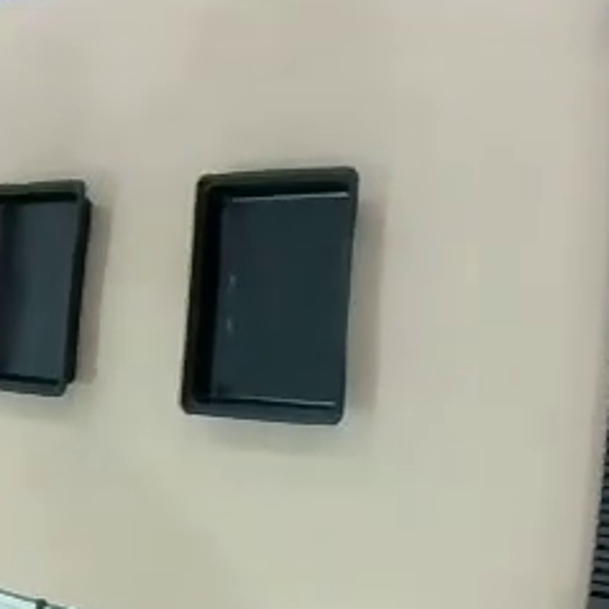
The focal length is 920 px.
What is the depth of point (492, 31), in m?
0.619
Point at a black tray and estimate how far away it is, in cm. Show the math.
Location: (264, 356)
Edges: (194, 287), (349, 298)
Size in pixels = sqrt((349 - 194)**2 + (298 - 287)**2) = 155 px
True size ~ 12.5 cm
Depth = focal length * true size / size in pixels = 920 * 12.5 / 155 = 74.2 cm
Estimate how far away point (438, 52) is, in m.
0.638
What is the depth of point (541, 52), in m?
0.603
